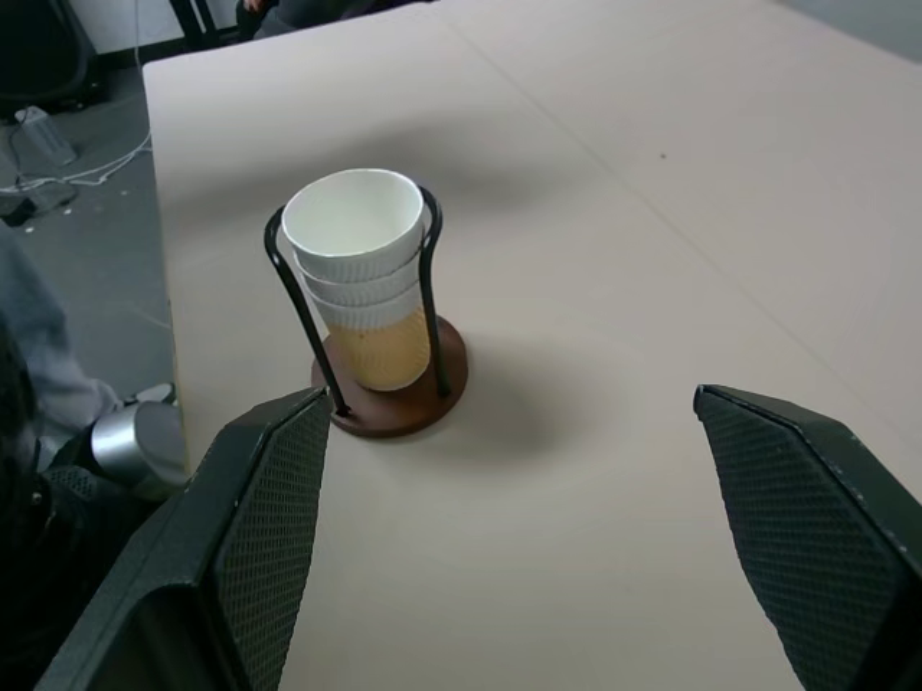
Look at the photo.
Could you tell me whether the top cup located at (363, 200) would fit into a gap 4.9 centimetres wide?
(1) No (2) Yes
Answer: (1) No
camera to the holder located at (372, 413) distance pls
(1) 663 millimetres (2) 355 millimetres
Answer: (2) 355 millimetres
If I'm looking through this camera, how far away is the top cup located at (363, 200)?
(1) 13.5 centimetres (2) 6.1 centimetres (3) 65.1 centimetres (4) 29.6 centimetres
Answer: (4) 29.6 centimetres
